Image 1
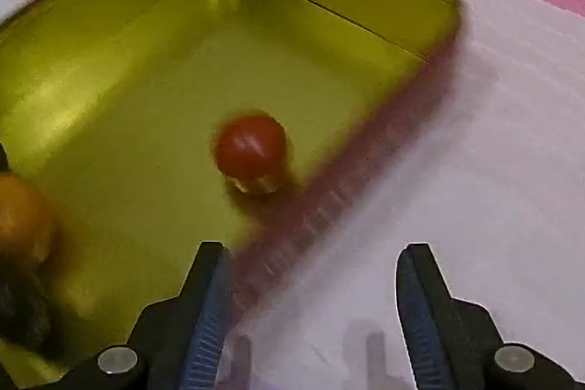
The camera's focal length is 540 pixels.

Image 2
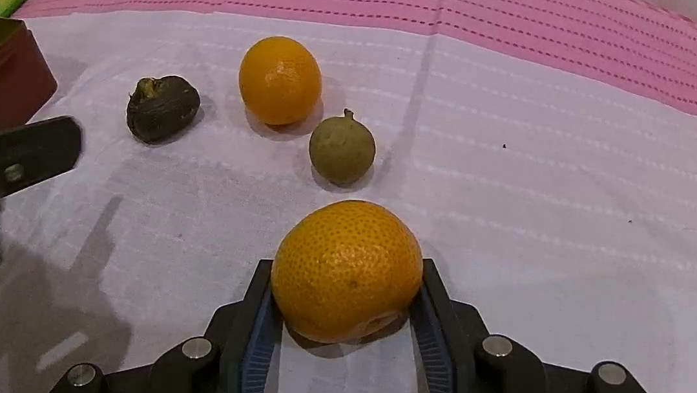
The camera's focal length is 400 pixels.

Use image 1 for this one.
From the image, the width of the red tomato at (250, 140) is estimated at 3.0 cm.
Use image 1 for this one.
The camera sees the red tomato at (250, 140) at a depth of 20.2 cm.
